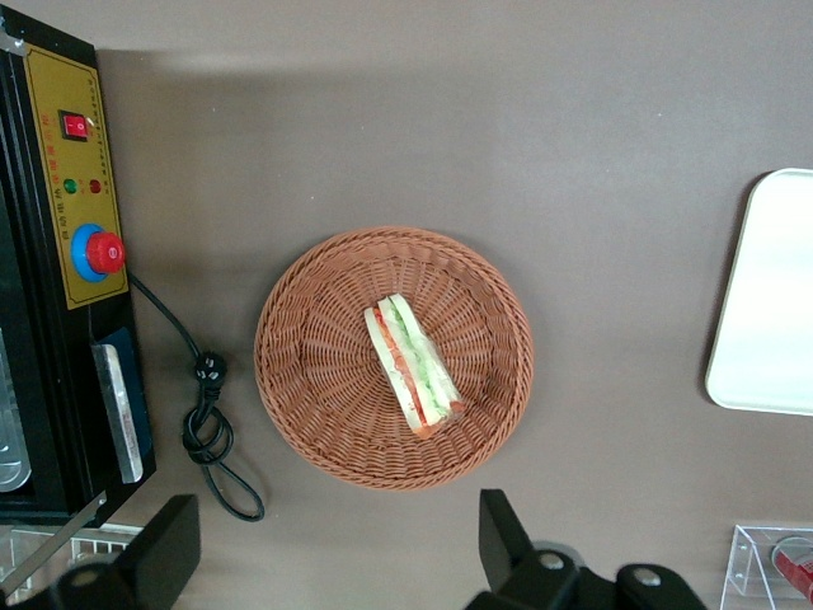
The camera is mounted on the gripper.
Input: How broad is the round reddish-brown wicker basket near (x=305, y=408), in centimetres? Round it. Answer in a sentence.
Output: The real width of the round reddish-brown wicker basket near (x=305, y=408) is roughly 29 centimetres.
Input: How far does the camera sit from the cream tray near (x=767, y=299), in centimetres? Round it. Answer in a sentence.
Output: From the viewpoint of this photo, the cream tray near (x=767, y=299) is 54 centimetres away.
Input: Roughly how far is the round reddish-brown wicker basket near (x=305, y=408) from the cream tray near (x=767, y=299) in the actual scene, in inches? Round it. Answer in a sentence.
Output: The distance of the round reddish-brown wicker basket near (x=305, y=408) from the cream tray near (x=767, y=299) is about 21 inches.
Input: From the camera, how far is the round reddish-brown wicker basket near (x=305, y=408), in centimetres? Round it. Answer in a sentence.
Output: The depth of the round reddish-brown wicker basket near (x=305, y=408) is 56 centimetres.
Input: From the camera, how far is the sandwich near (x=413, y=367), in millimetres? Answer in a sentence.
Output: From the lens, the sandwich near (x=413, y=367) is about 475 millimetres away.
